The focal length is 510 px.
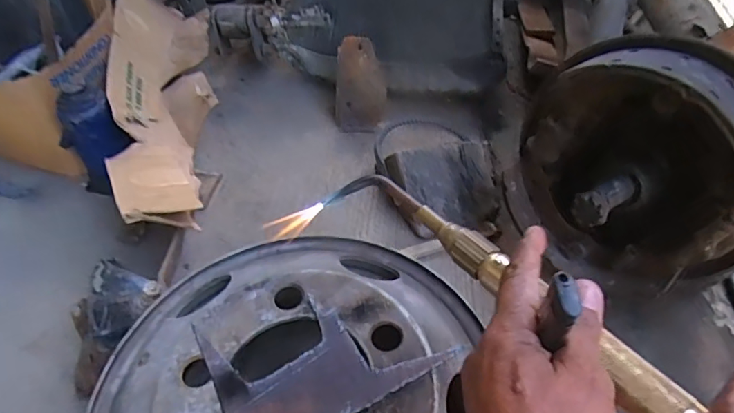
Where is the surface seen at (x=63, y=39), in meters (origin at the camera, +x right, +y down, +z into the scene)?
(-0.659, -0.365, 1.106)

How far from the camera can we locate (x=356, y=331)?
0.547m

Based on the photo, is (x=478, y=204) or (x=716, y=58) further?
(x=478, y=204)

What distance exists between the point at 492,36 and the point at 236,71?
633 mm

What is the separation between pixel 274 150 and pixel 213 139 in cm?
13.2

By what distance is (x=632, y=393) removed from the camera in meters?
0.268

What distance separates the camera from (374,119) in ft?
3.737

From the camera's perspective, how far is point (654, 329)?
2.422ft

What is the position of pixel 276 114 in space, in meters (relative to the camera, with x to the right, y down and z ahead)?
(-0.206, -0.210, 1.164)

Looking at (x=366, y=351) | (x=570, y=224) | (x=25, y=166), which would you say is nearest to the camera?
(x=366, y=351)

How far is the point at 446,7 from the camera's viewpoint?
1.126 meters

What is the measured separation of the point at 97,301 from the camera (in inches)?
26.11

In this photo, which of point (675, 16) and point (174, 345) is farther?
point (675, 16)

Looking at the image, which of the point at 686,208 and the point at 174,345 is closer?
the point at 174,345

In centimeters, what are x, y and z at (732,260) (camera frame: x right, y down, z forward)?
(49.1, 7.3, 68.3)

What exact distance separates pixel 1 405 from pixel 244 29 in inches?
33.39

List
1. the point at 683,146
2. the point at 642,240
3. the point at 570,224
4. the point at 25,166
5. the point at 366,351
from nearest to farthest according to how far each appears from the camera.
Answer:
1. the point at 366,351
2. the point at 683,146
3. the point at 642,240
4. the point at 570,224
5. the point at 25,166

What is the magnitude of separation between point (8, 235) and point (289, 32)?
28.42 inches

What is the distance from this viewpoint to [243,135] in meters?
1.116

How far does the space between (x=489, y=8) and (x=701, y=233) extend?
68.1 centimetres

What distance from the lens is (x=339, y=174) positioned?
1039 millimetres

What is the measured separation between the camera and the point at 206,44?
46.71 inches

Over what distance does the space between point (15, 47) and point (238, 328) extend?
1023 millimetres
